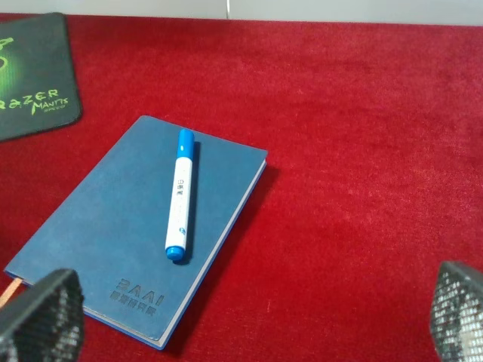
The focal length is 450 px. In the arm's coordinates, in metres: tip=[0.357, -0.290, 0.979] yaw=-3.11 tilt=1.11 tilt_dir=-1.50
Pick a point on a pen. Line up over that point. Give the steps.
Pen: pixel (175, 246)
Where the gripper would land: below the image
Gap right in the image ~ -0.076 m
Gap up in the image ~ 0.151 m
Image right, in the arm's axes = (cos(yaw), sin(yaw)) = (cos(-3.11), sin(-3.11)) = (-1.000, -0.032)
Image up, in the arm's axes = (-sin(yaw), cos(yaw)) = (0.032, -1.000)
Move = gap right * image right + gap up * image up = -0.076 * (-1.000, -0.032) + 0.151 * (0.032, -1.000) = (0.081, -0.149) m
Goal = tip + move = (0.357, -0.290) + (0.081, -0.149) = (0.438, -0.439) m
Length of the move = sqrt(0.081**2 + (-0.149)**2) = 0.170 m
Lined up already (within 0.02 m)? 0.170 >= 0.02, so no
